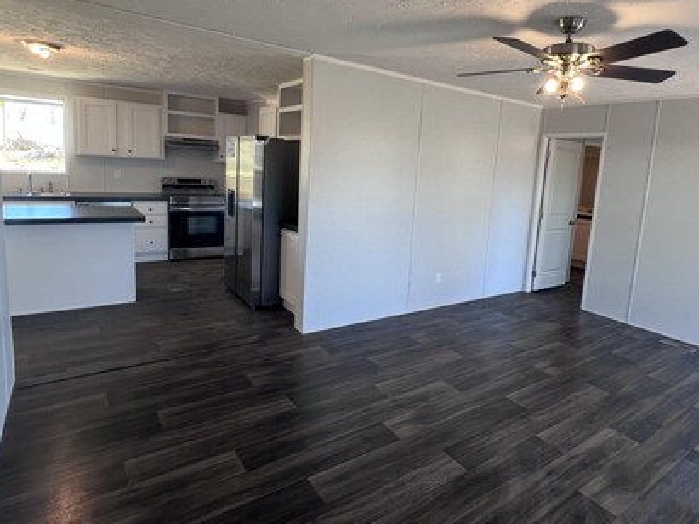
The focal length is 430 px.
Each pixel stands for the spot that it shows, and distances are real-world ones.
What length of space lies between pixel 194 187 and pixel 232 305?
288cm

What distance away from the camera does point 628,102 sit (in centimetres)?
430

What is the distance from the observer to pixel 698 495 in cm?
221

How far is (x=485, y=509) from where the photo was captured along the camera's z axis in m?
2.16

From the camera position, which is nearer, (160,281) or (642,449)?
(642,449)

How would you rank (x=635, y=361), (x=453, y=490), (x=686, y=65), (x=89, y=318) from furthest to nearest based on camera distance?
(x=89, y=318), (x=635, y=361), (x=686, y=65), (x=453, y=490)

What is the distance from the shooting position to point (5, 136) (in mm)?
5930

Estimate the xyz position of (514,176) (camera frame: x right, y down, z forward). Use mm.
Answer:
(2087, -1087, 5181)

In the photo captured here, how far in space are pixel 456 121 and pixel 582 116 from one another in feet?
5.40

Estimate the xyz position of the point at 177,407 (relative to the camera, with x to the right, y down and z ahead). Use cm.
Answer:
(-106, 90, 298)

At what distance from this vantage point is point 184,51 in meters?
3.80

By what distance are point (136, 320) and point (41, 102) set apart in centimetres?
369

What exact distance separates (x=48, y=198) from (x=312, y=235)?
3.86m

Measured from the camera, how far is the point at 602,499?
2200 millimetres

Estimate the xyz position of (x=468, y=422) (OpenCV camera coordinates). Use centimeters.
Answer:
(79, 103, 284)

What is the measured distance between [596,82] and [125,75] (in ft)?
17.1

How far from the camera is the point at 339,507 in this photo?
7.14 feet

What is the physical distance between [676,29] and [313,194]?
2.81 meters

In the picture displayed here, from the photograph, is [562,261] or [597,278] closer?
[597,278]

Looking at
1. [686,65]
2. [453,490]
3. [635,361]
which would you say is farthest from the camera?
[635,361]

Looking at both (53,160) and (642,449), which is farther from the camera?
(53,160)

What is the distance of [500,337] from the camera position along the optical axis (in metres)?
4.18

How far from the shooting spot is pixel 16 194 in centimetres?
579
